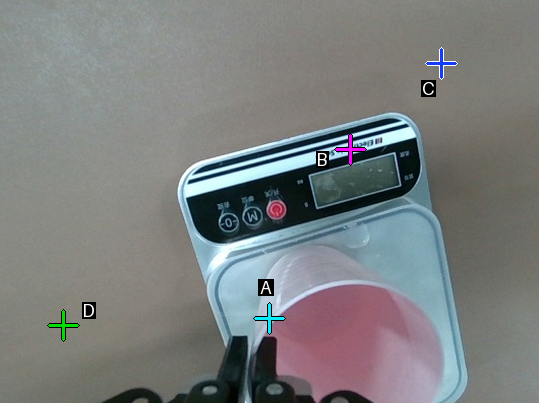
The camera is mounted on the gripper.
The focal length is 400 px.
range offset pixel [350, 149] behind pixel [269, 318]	8.5 centimeters
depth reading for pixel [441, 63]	24.9 centimeters
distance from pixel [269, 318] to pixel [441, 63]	19.9 centimeters
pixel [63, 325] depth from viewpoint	25.4 centimeters
